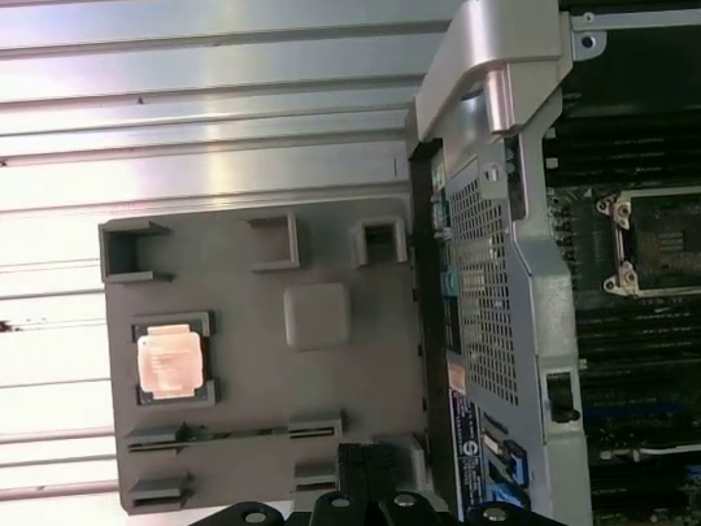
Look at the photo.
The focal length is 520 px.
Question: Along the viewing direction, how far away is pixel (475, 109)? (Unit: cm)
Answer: 25.6 cm

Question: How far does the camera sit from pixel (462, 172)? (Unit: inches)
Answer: 11.4 in

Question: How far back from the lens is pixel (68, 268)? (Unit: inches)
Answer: 14.2 in

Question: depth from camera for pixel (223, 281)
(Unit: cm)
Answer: 36.1 cm

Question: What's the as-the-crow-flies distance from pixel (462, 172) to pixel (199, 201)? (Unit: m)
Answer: 0.190 m

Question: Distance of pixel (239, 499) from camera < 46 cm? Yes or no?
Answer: Yes

